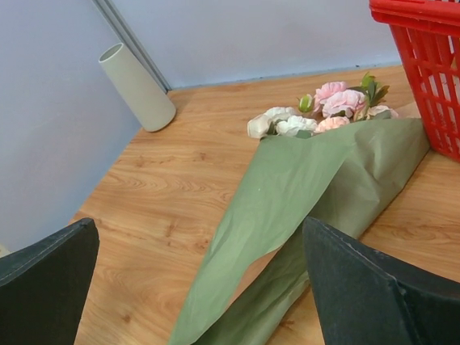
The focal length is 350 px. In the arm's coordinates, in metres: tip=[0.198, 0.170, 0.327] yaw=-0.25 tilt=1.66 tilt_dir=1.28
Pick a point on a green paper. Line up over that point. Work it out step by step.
Green paper: at (331, 176)
Spot straight below the gripper: below the image
Offset right in the image ≈ 0.062 m
Offset up in the image ≈ 0.154 m
Image right, in the arm's axes = (cos(yaw), sin(yaw)) = (cos(-0.25), sin(-0.25)) = (0.969, -0.247)
Image up, in the arm's axes = (-sin(yaw), cos(yaw)) = (0.247, 0.969)
Move = offset right · image right + offset up · image up = 0.062 · (0.969, -0.247) + 0.154 · (0.247, 0.969) = (0.098, 0.134) m
Goal = tip + move = (0.198, 0.170) + (0.098, 0.134) = (0.296, 0.304) m
Length of the move = √(0.098² + 0.134²) = 0.166 m
Already lined up (within 0.02 m)? 0.166 ≥ 0.02, so no
